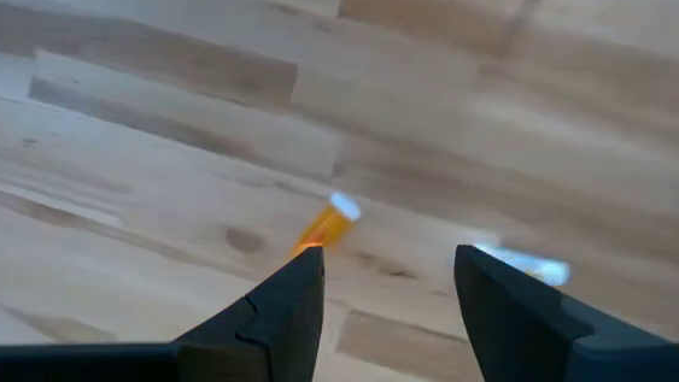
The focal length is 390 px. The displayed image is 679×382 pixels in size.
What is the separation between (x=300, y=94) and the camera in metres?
0.320

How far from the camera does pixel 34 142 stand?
0.356 metres

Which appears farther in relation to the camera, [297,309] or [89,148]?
[89,148]

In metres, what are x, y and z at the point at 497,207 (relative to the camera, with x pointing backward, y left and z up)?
(-0.302, -0.125, -0.013)

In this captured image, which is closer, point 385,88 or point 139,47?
point 385,88

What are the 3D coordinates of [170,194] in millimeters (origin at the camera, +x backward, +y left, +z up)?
(-340, 144, -3)

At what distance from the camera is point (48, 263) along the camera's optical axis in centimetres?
35.9

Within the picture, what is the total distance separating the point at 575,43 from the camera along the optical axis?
0.948 feet

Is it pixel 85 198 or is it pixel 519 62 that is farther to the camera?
pixel 85 198

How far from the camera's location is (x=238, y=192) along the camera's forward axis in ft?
1.086

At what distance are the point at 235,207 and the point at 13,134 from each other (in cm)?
21.4

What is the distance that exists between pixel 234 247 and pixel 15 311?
21.9 centimetres

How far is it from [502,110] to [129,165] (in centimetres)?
31.4

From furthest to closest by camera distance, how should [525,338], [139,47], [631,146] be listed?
1. [139,47]
2. [631,146]
3. [525,338]

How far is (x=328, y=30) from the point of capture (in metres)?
0.314

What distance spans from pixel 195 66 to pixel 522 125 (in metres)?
0.270

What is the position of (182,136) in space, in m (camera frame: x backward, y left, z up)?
(-0.336, 0.132, 0.046)

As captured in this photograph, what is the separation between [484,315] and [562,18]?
29.4cm

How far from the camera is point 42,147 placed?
0.355 metres

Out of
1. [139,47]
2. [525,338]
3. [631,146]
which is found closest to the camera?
[525,338]

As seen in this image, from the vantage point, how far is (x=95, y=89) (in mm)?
345

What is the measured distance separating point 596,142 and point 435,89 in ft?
0.427

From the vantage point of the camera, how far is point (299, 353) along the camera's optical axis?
0.077 metres
